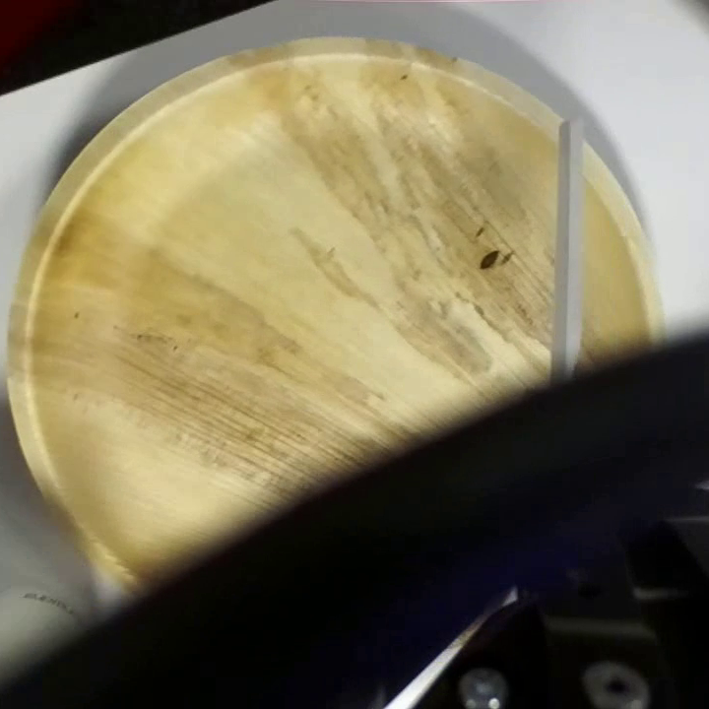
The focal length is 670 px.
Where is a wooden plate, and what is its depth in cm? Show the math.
Pixel: (229, 276)
Edge pixels: (11, 407), (553, 133)
Size in the image = √((553 − 11)² + (407 − 133)²) = 607 px
True size ≈ 22.8 cm
Distance from the camera = focal length × true size ÷ size in the image = 670 × 22.8 ÷ 607 = 25.2 cm
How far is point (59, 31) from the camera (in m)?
0.254
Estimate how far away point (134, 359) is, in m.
0.270
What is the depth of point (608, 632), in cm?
8.0
